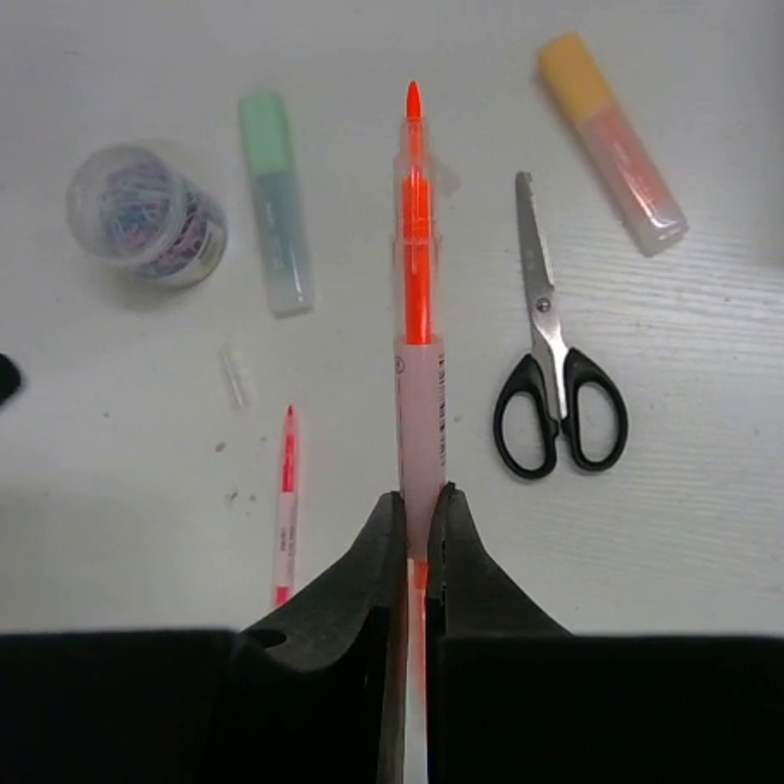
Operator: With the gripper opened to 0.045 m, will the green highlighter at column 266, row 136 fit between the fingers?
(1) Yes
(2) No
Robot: 1
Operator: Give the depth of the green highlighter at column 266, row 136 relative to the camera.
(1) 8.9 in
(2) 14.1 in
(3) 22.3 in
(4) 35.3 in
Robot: 2
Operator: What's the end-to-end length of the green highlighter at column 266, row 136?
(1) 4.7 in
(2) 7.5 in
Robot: 1
